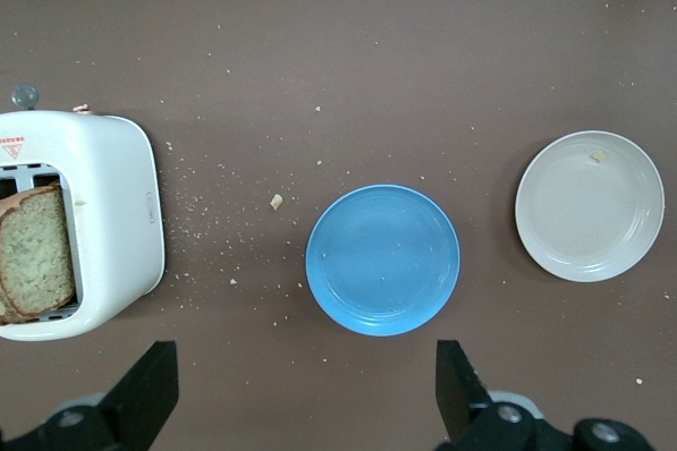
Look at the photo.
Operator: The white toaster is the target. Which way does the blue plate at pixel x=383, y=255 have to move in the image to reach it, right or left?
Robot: left
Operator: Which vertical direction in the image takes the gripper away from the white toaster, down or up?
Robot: down
